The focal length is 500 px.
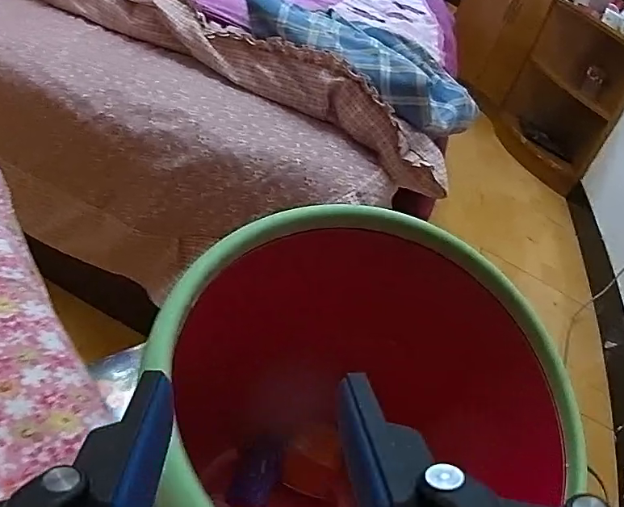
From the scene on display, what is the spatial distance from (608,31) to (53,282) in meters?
2.280

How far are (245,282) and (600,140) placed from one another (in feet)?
7.251

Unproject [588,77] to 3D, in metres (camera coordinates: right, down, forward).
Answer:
(1.356, -0.840, 2.033)

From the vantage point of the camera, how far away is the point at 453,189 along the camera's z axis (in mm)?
1740

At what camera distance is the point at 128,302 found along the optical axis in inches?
30.56

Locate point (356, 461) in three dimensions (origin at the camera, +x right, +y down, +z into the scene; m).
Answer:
(0.010, 0.043, 0.096)

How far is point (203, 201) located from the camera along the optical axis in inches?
24.03

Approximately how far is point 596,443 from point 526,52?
198.2cm

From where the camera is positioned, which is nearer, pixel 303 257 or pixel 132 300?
pixel 303 257

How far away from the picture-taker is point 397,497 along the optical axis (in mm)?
76

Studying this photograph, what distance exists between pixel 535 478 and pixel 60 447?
0.254 m

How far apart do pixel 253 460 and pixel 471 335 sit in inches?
7.57

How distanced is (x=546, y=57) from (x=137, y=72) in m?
2.208

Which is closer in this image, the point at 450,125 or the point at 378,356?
the point at 378,356

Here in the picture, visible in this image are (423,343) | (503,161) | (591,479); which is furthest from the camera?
(503,161)

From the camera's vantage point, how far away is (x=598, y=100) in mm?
1983

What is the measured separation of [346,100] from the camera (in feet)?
2.038

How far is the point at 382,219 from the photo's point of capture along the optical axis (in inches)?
11.92

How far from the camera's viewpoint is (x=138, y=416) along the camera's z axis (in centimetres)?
9.4

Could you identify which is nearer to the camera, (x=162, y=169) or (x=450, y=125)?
(x=162, y=169)

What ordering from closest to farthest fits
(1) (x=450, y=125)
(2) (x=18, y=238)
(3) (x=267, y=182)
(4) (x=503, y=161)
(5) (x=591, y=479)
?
(2) (x=18, y=238)
(3) (x=267, y=182)
(1) (x=450, y=125)
(5) (x=591, y=479)
(4) (x=503, y=161)

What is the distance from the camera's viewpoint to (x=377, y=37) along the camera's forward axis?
0.788 m

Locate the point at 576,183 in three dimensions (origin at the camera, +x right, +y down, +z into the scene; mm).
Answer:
(1254, -326, 2088)
